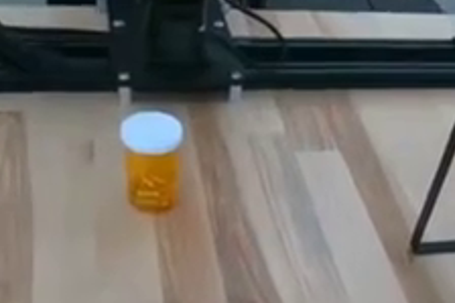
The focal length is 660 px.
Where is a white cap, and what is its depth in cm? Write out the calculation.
Location: (149, 129)
Edges: (120, 133), (183, 133)
Apparent size = 183 - 120 = 63 px
True size ≈ 4.6 cm
Depth = focal length · true size / apparent size = 660 · 4.6 / 63 = 48.2 cm
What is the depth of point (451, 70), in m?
0.715
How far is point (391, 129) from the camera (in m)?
0.648
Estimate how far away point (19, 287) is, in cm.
45.2
